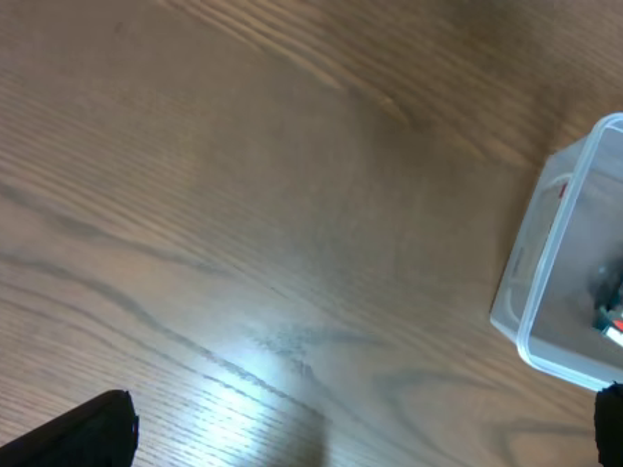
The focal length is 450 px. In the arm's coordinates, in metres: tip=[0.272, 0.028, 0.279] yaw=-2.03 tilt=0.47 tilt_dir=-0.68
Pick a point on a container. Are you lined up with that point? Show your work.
Container: pixel (590, 228)
Spot straight below the gripper: (339, 291)
Gap right in the picture ≈ 0.225 m
Gap up in the picture ≈ 0.058 m
Picture right, in the arm's axes = (cos(yaw), sin(yaw)) = (cos(-2.03), sin(-2.03)) = (-0.443, -0.896)
Picture up, in the arm's axes = (-sin(yaw), cos(yaw)) = (0.896, -0.443)
Move = gap right * picture right + gap up * picture up = 0.225 * (-0.443, -0.896) + 0.058 * (0.896, -0.443) = (-0.048, -0.227) m
Goal = tip + move = (0.272, 0.028) + (-0.048, -0.227) = (0.224, -0.199) m
Length of the move = sqrt((-0.048)^2 + (-0.227)^2) = 0.232 m
Lined up (within 0.02 m)? 0.232 >= 0.02, so no
